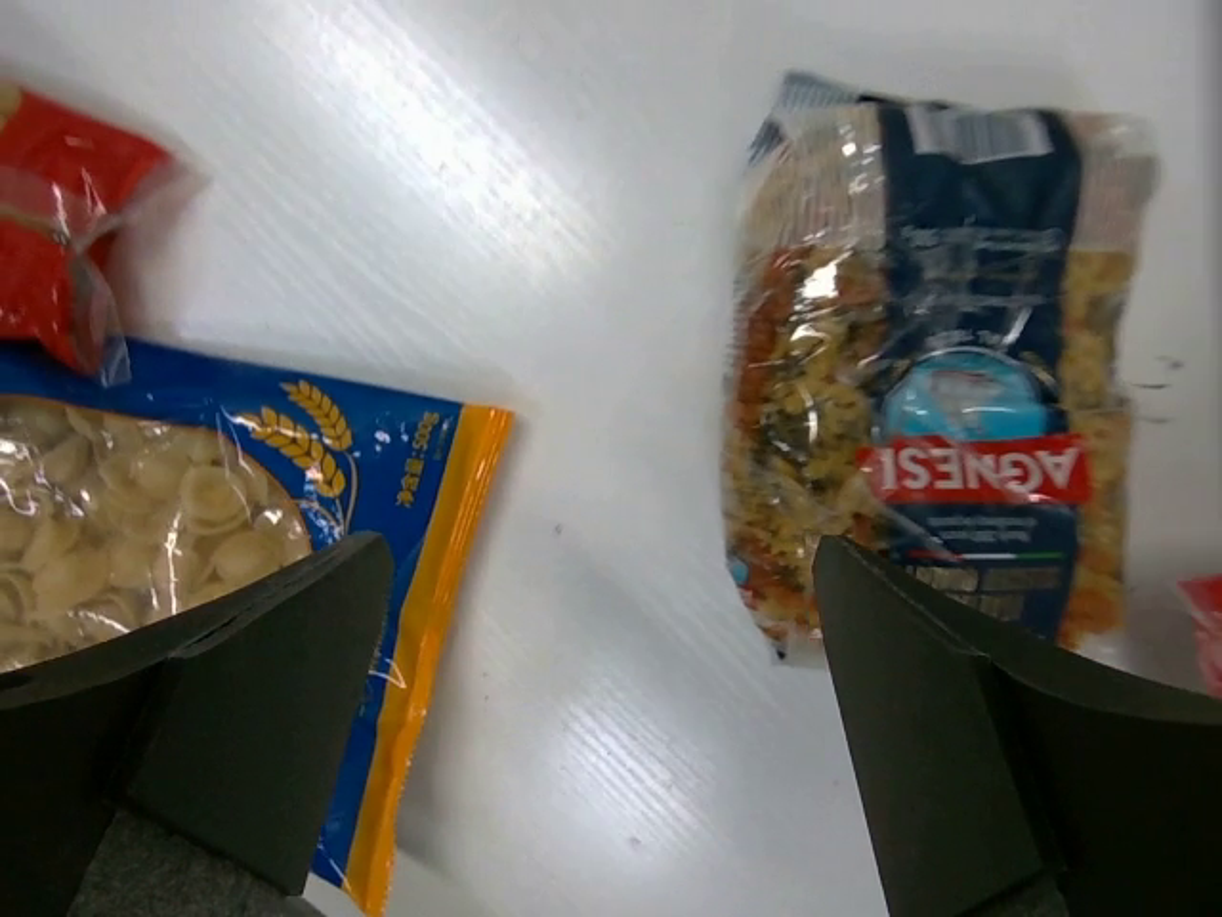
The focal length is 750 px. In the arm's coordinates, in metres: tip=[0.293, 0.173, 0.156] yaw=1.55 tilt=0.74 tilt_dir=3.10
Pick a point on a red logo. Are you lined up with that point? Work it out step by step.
Red logo: pixel (919, 469)
Where the gripper would land if lowered straight down: (608, 454)
Error right in the picture ~ 0.096 m
Error up in the picture ~ 0.004 m
Picture right, in the arm's axes = (cos(yaw), sin(yaw)) = (cos(1.55), sin(1.55)) = (0.021, 1.000)
Picture up, in the arm's axes = (-sin(yaw), cos(yaw)) = (-1.000, 0.021)
Move = error right * picture right + error up * picture up = 0.096 * (0.021, 1.000) + 0.004 * (-1.000, 0.021) = (-0.002, 0.096) m
Target = tip + move = (0.293, 0.173) + (-0.002, 0.096) = (0.291, 0.269) m
Length of the move = sqrt((-0.002)**2 + 0.096**2) = 0.096 m
Lined up (within 0.02 m)? 0.096 >= 0.02, so no
